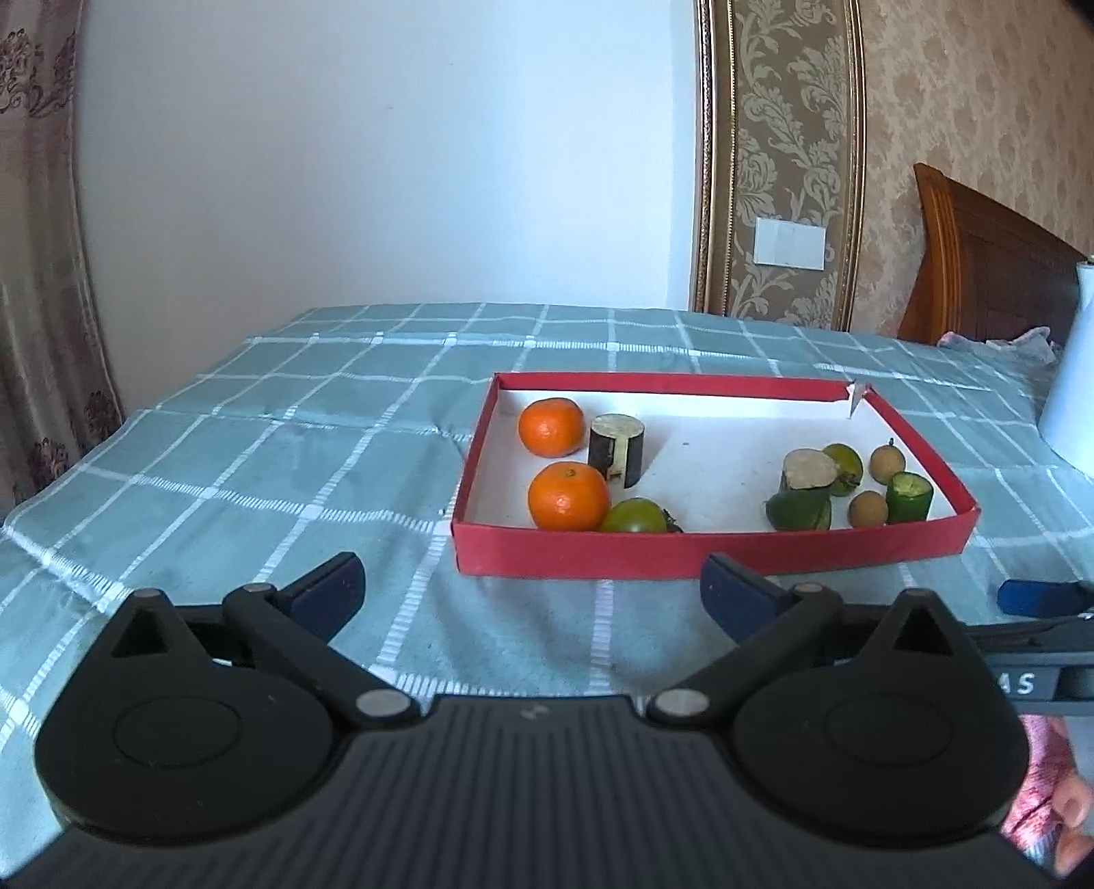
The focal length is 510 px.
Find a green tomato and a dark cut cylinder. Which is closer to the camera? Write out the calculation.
Green tomato: at (636, 518), depth ≈ 23.3 cm
Dark cut cylinder: at (616, 448), depth ≈ 29.5 cm
Depths: 23.3 < 29.5
Closer to the camera: green tomato
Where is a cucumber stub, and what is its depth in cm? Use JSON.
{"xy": [910, 494], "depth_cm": 24.4}
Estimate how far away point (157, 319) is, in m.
0.81
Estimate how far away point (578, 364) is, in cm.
49.9
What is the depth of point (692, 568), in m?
0.23
